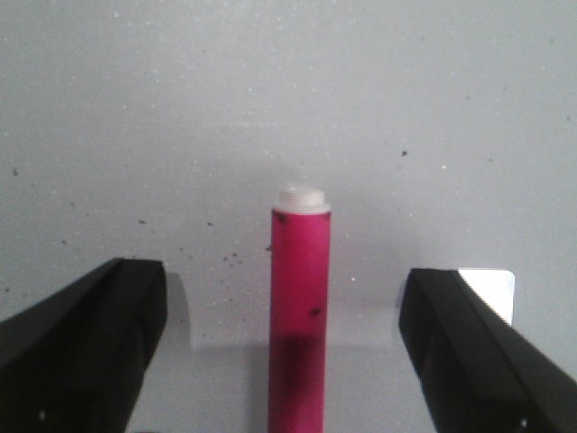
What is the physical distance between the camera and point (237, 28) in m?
0.120

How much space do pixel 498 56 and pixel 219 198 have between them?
0.282 feet

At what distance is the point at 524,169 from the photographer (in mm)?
125

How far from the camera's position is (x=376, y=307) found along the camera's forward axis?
0.129 m

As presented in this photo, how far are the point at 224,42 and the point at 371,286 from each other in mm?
80

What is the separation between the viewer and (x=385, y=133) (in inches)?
4.87

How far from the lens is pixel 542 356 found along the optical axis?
0.079 meters

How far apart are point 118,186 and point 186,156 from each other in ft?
0.068

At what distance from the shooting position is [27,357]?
0.228 ft

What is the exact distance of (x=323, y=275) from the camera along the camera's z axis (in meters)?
0.118

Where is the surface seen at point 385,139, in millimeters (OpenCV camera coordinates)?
(27, -16, 124)

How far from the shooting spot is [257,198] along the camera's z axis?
0.125 meters

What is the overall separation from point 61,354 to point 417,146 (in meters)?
0.098

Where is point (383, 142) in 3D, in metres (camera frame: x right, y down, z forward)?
(0.026, -0.015, 0.124)

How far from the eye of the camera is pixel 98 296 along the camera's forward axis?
9.2 cm

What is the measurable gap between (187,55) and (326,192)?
0.054 m

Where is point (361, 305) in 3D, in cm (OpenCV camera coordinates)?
(2.1, 3.2, 12.9)

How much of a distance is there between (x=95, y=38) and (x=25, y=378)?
0.088 m
